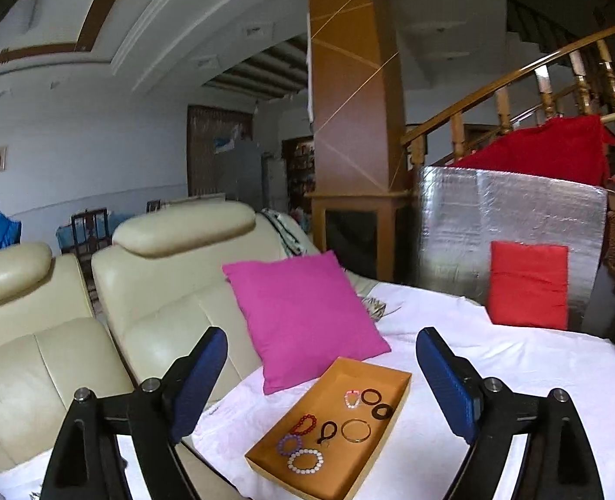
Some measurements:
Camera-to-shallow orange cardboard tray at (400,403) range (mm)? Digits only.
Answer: 462
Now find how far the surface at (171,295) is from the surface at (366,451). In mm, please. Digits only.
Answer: 620
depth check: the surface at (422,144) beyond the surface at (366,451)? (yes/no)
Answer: yes
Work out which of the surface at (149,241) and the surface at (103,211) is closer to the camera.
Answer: surface at (149,241)
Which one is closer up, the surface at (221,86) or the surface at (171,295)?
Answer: surface at (171,295)
